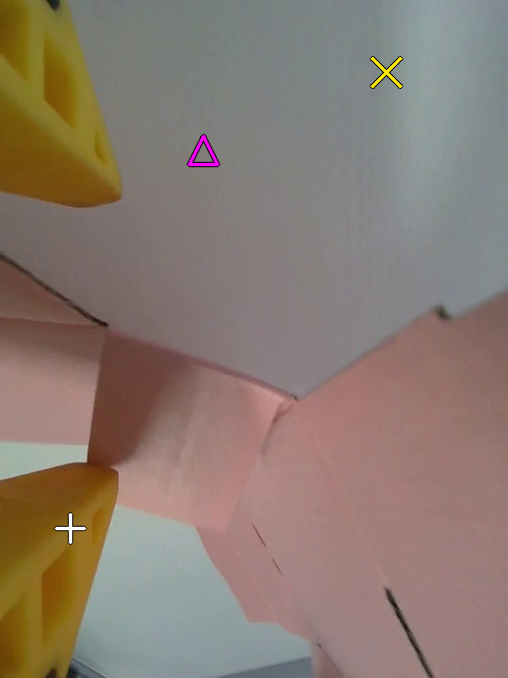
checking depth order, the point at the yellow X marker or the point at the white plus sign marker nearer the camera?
The point at the white plus sign marker
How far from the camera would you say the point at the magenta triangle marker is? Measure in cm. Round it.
15 centimeters
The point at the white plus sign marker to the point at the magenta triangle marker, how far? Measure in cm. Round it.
13 centimeters
